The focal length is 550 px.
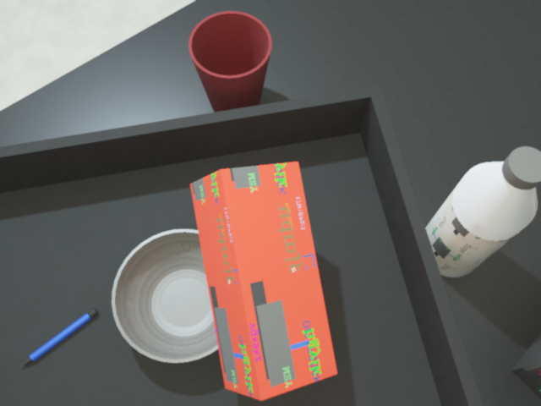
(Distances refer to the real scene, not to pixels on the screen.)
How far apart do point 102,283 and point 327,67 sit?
0.36 meters

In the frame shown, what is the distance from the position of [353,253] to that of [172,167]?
221 mm

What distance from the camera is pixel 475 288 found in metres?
0.57

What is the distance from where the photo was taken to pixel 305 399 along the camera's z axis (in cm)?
52.1

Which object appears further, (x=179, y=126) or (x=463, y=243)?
(x=179, y=126)

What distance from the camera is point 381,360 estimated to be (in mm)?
536

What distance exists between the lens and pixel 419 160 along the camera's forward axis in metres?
0.63

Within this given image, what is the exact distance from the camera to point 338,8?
2.341 feet

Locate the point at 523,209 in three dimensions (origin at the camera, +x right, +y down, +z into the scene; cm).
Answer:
(20.0, 0.5, 43.5)

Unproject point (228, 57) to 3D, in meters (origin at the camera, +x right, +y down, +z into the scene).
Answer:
(-0.048, -0.168, 0.634)

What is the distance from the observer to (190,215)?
1.950 feet

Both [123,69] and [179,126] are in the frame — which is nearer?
[179,126]

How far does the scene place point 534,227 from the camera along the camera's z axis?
59.5cm

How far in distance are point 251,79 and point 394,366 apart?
0.32 metres

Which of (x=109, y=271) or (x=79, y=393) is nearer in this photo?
(x=79, y=393)

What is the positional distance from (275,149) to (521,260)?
28.9cm

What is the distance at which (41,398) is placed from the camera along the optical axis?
0.52 metres
